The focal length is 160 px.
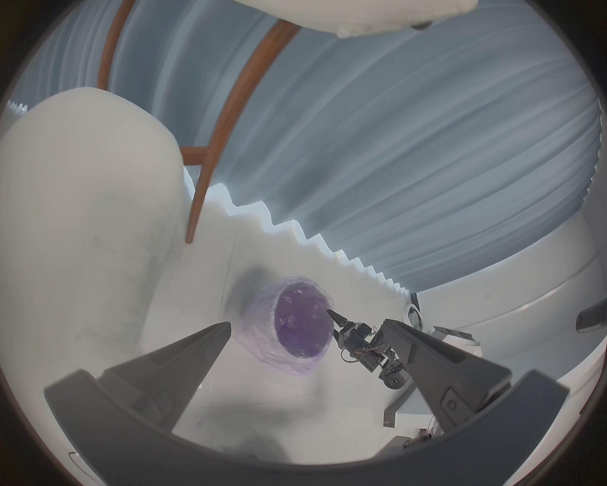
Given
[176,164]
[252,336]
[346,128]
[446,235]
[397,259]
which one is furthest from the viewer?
[397,259]

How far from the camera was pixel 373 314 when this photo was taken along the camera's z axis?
111.0 centimetres

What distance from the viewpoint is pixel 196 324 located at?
0.415 meters

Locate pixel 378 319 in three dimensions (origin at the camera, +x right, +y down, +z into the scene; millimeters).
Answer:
(577, 589, 1129)

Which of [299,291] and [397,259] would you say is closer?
[299,291]

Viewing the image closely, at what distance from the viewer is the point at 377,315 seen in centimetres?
114.1

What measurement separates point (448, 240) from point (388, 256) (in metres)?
0.442

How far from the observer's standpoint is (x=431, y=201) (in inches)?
23.54

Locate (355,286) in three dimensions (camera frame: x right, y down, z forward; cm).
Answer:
(35.4, 29.6, 107.5)

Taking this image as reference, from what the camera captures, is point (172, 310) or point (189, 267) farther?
point (189, 267)

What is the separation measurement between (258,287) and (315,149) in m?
0.548

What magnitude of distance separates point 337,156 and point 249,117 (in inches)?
11.58

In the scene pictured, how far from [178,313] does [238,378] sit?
0.923 feet

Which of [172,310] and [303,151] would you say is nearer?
[172,310]

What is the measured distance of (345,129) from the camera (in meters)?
0.448

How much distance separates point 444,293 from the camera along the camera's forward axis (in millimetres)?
1528

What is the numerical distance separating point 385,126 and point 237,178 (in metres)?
0.529

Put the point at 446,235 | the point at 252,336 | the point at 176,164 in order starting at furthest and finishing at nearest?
the point at 446,235 > the point at 252,336 > the point at 176,164

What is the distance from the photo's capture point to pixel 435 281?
4.789ft

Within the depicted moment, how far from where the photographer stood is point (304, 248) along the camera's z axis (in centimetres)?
88.4

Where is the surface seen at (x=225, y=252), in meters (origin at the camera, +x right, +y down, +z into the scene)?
(-0.292, 0.032, 0.579)

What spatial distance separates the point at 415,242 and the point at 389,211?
0.397m

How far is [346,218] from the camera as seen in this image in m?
0.712
